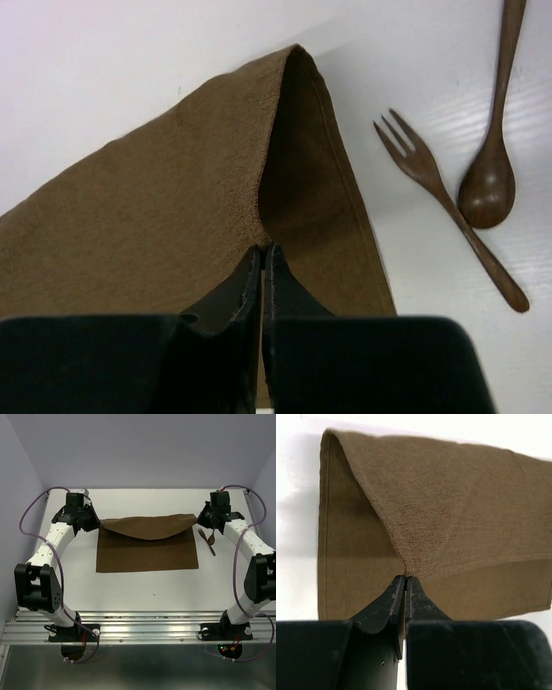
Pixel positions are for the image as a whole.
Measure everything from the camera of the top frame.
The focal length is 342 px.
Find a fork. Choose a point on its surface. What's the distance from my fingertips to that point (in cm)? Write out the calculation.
Where the fingertips would meet: at (265, 253), depth ≈ 14.9 cm
Fork: at (450, 206), depth ≈ 23.6 cm
Forward = object depth - fingertip depth = 23.6 - 14.9 = 8.7 cm
Right of the fingertips ≈ 12.5 cm
Down from the fingertips ≈ -2.1 cm
Straight-line distance = sqrt(forward^2 + right^2 + down^2) = sqrt(8.7^2 + 12.5^2 + (-2.1)^2) = 15.4 cm
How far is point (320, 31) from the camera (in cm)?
25.8
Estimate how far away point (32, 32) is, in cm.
38.4
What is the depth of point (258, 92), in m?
0.213
